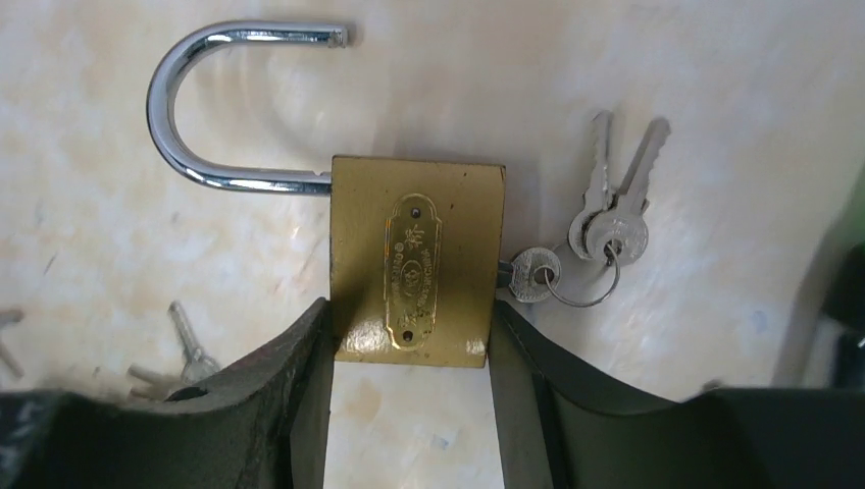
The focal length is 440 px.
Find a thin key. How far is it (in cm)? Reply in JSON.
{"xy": [596, 198], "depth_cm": 13.4}
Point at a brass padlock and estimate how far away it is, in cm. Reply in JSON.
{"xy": [415, 209], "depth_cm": 12.7}
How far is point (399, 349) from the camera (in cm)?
13.6
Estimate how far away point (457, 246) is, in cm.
12.8
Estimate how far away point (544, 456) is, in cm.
7.4
